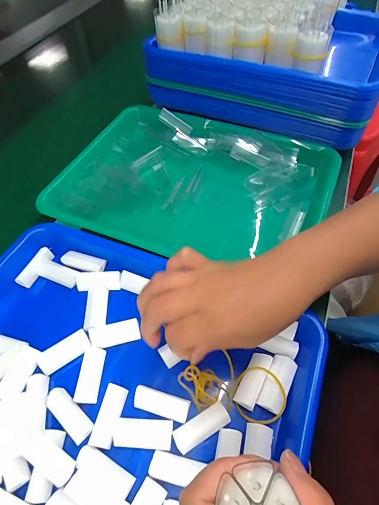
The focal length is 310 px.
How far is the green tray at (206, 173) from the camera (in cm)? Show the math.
Edges: (72, 161), (325, 217)
True size ≈ 34.2 cm
Size in pixels = sqrt((325 - 72)^2 + (217 - 161)^2) = 259 px
Distance from the camera = focal length * true size / size in pixels = 310 * 34.2 / 259 = 40.9 cm
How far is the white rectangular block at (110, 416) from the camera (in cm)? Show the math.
Edges: (118, 385), (97, 448)
True size ≈ 5.4 cm
Size in pixels = sqrt((118 - 97)^2 + (448 - 385)^2) = 66 px
Distance from the camera = focal length * true size / size in pixels = 310 * 5.4 / 66 = 25.4 cm
